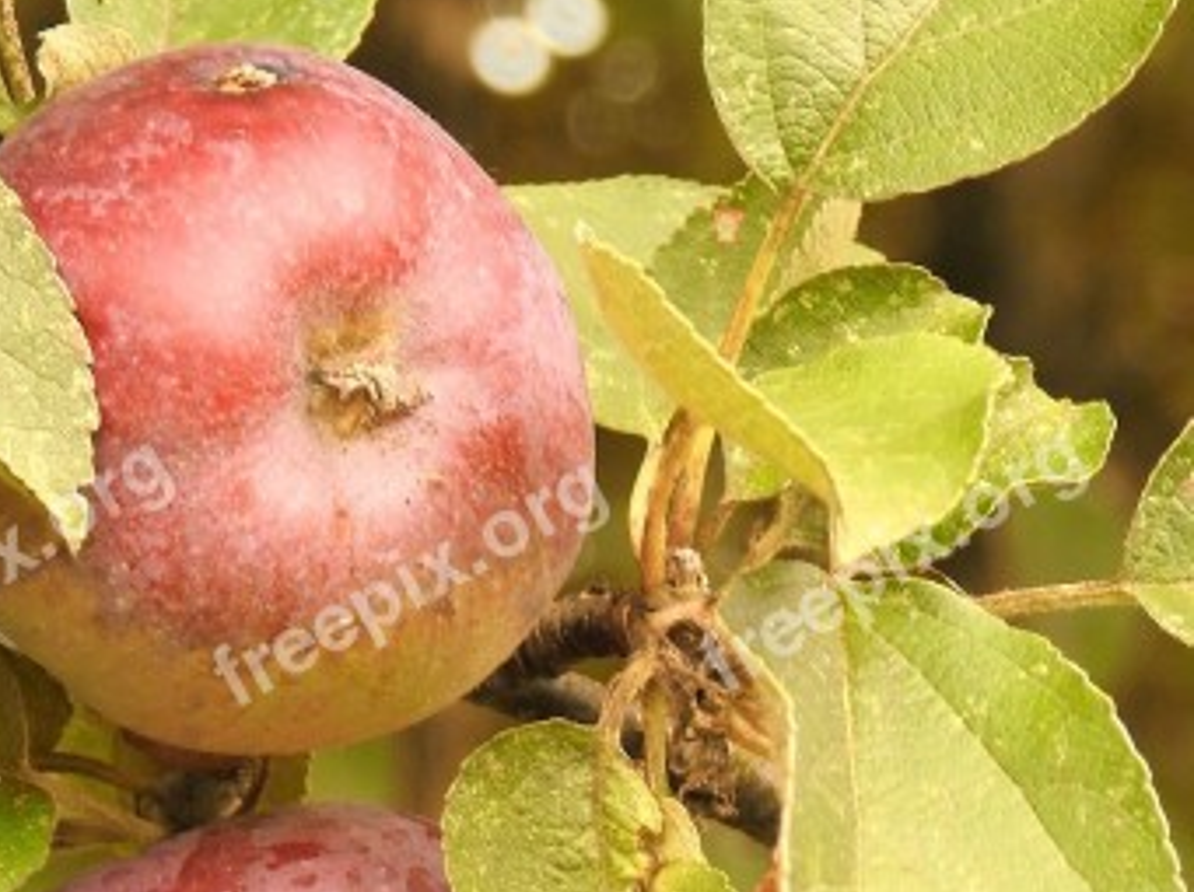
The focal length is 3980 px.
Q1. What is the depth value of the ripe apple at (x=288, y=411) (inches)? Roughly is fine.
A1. approximately 17 in

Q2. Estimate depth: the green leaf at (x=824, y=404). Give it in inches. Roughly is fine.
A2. approximately 16 in

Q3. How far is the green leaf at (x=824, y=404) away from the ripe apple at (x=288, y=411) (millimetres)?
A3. approximately 58 mm

